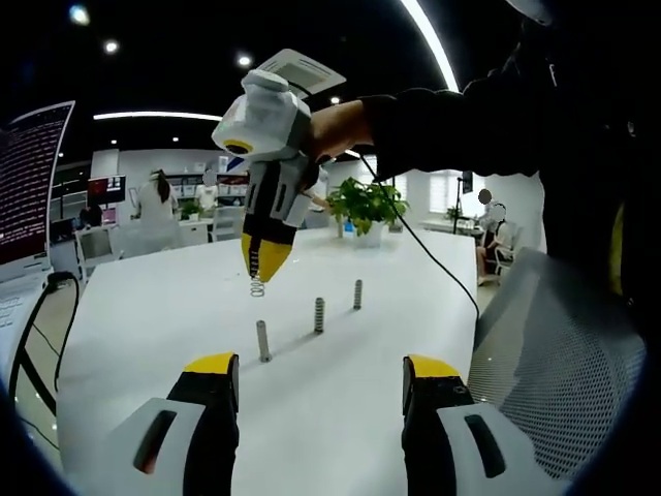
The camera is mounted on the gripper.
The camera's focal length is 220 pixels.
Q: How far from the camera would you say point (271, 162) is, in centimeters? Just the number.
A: 20.7
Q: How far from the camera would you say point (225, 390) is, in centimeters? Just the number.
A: 6.3
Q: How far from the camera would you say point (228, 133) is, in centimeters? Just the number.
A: 14.7
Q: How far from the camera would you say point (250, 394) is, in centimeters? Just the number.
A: 19.8
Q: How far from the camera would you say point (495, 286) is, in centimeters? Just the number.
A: 260.5
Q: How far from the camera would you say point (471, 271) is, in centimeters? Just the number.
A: 66.1
